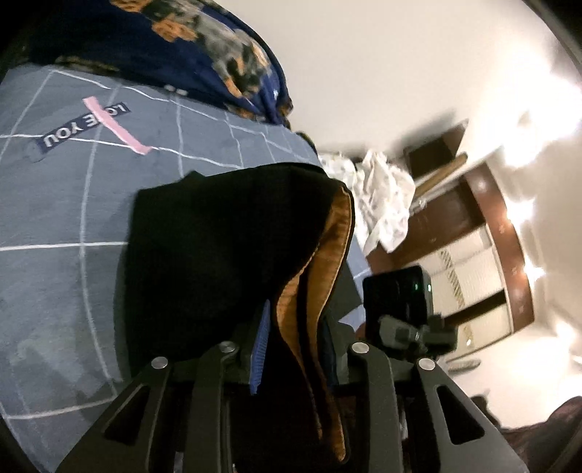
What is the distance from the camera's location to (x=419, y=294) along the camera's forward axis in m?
0.198

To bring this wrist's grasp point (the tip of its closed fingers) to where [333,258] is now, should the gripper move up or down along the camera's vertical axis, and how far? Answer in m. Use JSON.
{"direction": "up", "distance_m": 0.029}

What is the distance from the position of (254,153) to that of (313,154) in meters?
0.378

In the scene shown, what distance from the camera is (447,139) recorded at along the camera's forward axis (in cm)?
113.0

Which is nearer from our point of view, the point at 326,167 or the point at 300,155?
the point at 300,155

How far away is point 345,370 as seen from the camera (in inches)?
2.71

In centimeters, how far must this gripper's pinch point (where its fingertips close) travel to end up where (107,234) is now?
16.5

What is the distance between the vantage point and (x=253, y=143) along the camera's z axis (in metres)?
0.412

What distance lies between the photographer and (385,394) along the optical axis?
0.052 meters

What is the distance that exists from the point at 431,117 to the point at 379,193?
0.608 m

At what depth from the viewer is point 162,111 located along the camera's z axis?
0.242 meters

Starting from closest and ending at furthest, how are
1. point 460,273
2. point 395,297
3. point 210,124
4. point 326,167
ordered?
1. point 395,297
2. point 210,124
3. point 326,167
4. point 460,273

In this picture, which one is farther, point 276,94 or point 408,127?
point 408,127

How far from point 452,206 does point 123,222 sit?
14.034 feet

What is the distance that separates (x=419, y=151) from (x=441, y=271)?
286.4cm

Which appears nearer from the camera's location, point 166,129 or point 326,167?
point 166,129

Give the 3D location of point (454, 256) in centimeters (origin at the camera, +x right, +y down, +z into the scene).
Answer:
(281.3, 18.6, 312.7)

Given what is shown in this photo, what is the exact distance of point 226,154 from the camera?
1.074 ft

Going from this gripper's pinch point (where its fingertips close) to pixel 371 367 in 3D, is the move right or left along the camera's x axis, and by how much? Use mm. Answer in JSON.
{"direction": "right", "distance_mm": 27}

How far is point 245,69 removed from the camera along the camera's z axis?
12.31 inches

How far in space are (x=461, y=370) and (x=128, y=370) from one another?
489.8cm

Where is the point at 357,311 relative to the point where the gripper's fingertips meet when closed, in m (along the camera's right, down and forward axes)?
(0.139, 0.103, 0.314)

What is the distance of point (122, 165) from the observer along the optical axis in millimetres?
174

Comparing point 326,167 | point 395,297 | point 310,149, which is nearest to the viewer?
point 395,297

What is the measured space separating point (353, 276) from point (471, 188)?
367.9 centimetres

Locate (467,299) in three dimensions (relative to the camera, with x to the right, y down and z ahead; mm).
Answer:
(3047, 922, 2896)

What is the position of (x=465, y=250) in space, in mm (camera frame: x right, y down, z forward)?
(2999, 85, 3006)
